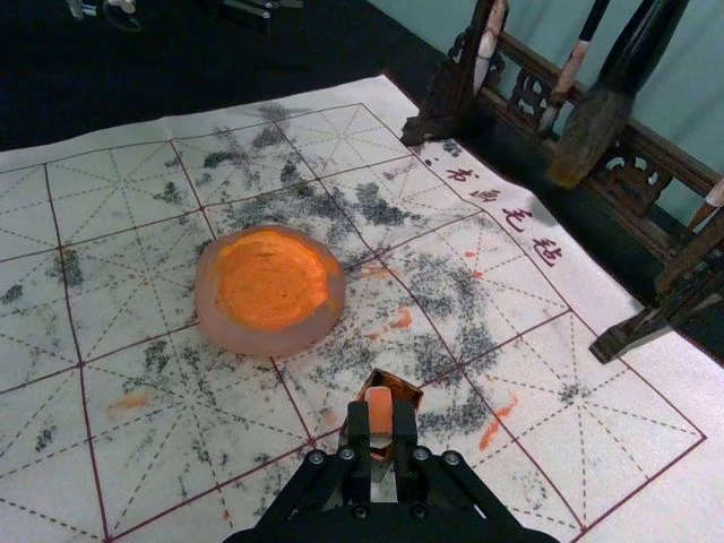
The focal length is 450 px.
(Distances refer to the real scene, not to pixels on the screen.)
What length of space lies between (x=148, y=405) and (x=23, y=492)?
0.205ft

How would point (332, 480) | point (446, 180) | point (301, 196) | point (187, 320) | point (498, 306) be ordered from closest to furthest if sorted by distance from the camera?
point (332, 480)
point (187, 320)
point (498, 306)
point (301, 196)
point (446, 180)

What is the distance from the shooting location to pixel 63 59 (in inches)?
18.69

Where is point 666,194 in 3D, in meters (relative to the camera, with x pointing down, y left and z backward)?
(-0.067, -0.263, -0.378)

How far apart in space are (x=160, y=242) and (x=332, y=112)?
22.6cm

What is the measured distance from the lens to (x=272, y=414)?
0.240 m

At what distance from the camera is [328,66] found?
0.518 m

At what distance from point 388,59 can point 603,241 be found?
343mm

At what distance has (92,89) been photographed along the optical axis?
0.441 meters

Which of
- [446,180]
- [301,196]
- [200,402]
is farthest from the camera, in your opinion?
[446,180]

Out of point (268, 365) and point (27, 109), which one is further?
point (27, 109)

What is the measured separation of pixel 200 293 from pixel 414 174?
0.701 ft

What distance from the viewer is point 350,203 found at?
362 mm

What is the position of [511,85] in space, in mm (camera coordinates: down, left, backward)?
(-195, -160, -464)

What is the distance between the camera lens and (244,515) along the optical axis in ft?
0.680

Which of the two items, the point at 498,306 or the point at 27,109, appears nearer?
the point at 498,306

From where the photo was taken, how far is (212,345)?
26.7 cm

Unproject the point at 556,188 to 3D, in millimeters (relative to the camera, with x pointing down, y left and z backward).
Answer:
(-73, -174, -391)

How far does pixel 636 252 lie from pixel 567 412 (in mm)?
163

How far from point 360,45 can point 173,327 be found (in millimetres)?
449

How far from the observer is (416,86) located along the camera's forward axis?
50.1 centimetres

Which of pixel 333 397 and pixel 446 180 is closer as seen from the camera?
pixel 333 397

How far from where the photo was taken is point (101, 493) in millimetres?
209
